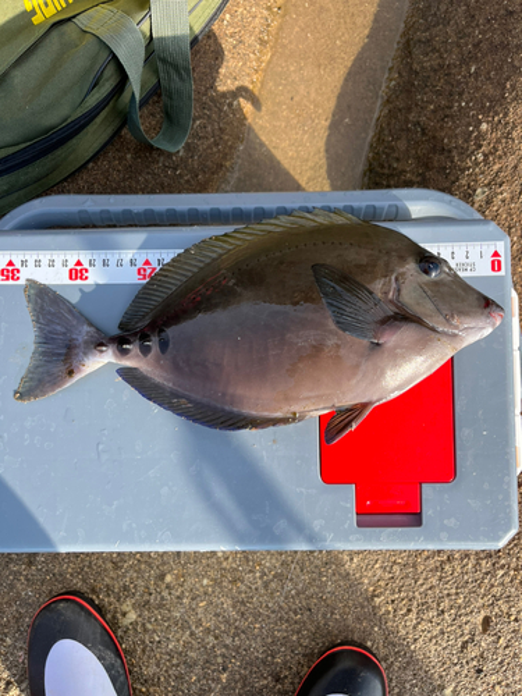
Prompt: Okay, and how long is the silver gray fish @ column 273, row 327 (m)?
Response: 0.314 meters

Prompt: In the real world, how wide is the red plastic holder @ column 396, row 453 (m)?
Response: 0.108 meters

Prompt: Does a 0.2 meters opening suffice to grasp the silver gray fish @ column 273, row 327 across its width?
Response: yes

